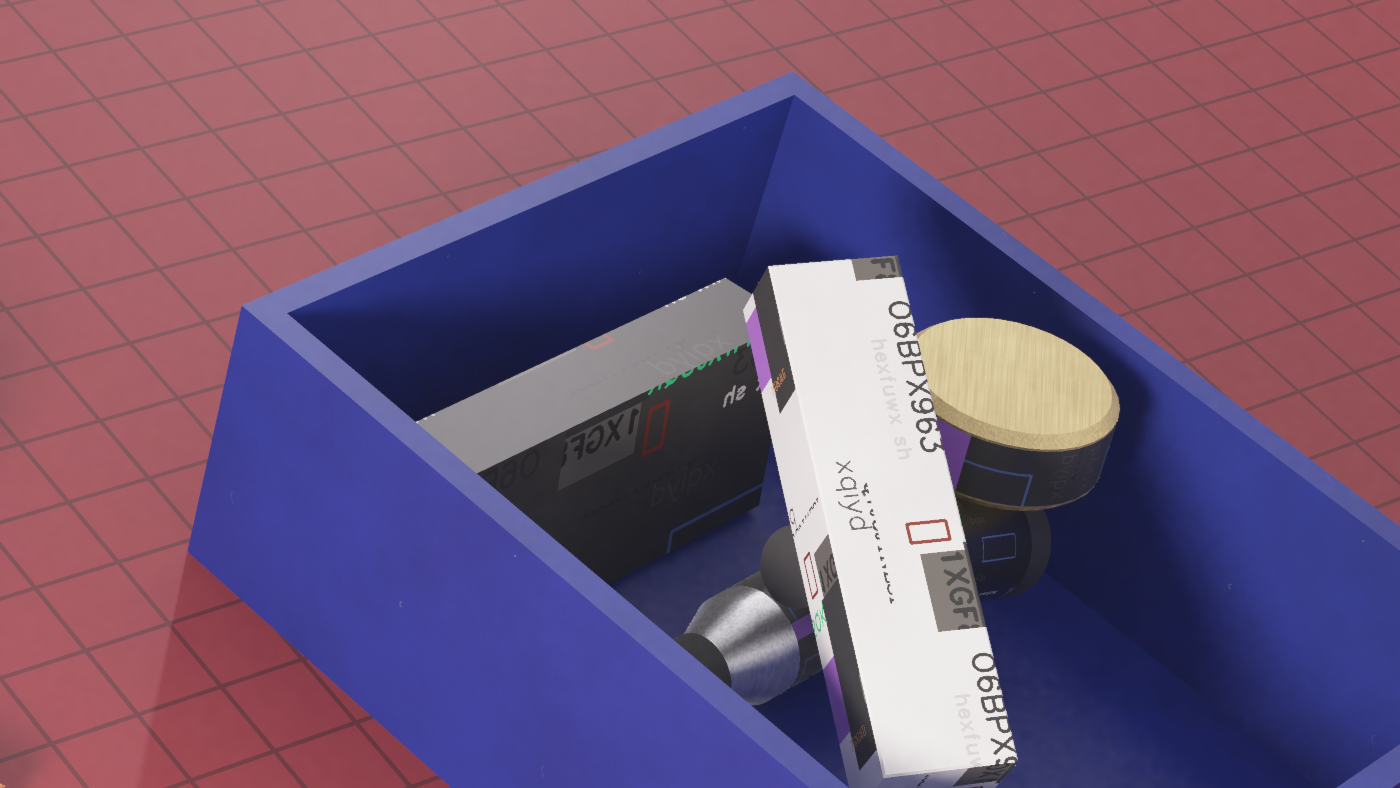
(1) distance the box seen at column 877, row 528 and the can seen at column 1017, row 413
Give it in m. Number only.
Solution: 0.12
(2) Length of the straight line joining pixel column 766, row 171 and pixel column 553, row 502 (m)? Number only.
Solution: 0.22
(3) Which sits closer to the camera, pixel column 766, row 171 or the box seen at column 877, row 528, in this frame?
Solution: box seen at column 877, row 528
(4) For pixel column 967, row 37 and pixel column 624, row 450, which is farther from the camera?
Solution: pixel column 967, row 37
(5) Quick one: depth of the can seen at column 1017, row 413 (m)? Number only.
Solution: 1.56
